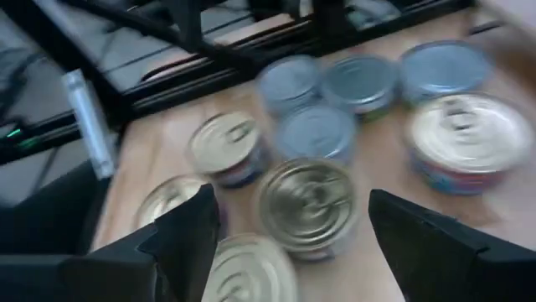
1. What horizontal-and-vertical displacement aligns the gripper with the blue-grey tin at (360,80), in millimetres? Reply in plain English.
The alignment correction needed for the blue-grey tin at (360,80) in the gripper's own frame is 89 mm to the right and 25 mm up.
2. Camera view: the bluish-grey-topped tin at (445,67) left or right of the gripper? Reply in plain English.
The side of the gripper that the bluish-grey-topped tin at (445,67) is on is the right.
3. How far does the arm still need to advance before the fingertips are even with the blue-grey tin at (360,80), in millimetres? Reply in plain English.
Ignoring sideways offset, the blue-grey tin at (360,80) is ahead of the fingertips along the gripper's axis by 219 mm.
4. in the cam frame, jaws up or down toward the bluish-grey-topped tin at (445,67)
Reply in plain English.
In the wrist camera frame, the gripper points at the bluish-grey-topped tin at (445,67) by going up.
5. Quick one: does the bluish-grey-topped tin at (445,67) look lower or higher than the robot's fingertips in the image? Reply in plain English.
The bluish-grey-topped tin at (445,67) is higher in the image.
